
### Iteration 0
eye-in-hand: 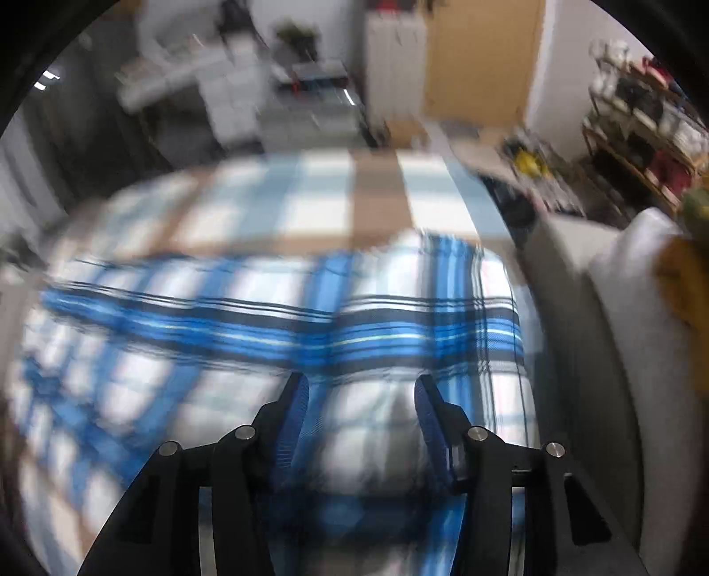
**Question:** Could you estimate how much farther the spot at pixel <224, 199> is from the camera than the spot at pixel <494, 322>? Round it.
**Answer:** 13cm.

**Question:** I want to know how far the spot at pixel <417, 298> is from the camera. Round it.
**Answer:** It's roughly 17cm from the lens.


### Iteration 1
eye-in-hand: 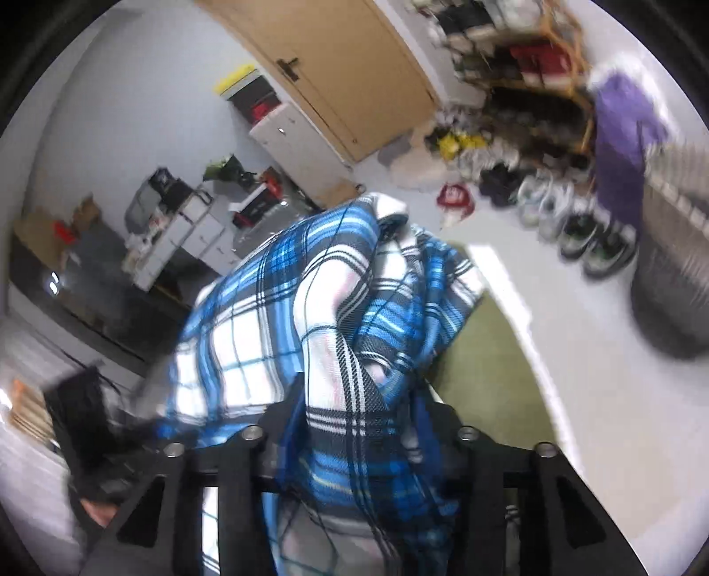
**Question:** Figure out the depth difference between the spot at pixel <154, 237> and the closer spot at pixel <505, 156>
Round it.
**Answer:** Depth difference is 50cm.

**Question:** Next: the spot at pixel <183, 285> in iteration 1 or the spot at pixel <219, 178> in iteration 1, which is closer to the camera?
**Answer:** The spot at pixel <219, 178> in iteration 1 is closer.

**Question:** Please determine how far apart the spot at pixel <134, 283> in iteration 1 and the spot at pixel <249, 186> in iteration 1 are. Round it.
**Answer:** 113cm or so.

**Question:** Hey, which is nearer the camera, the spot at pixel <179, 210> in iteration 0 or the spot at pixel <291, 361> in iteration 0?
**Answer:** It's the spot at pixel <291, 361> in iteration 0.

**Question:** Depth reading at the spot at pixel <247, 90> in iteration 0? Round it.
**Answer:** 96cm.

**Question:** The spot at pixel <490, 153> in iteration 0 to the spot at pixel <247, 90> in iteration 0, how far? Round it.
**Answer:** About 133cm apart.

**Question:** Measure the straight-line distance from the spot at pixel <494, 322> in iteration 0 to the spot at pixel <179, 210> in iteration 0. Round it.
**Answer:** The distance is about 37cm.

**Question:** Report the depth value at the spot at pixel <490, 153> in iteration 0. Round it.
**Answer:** That's 122cm.

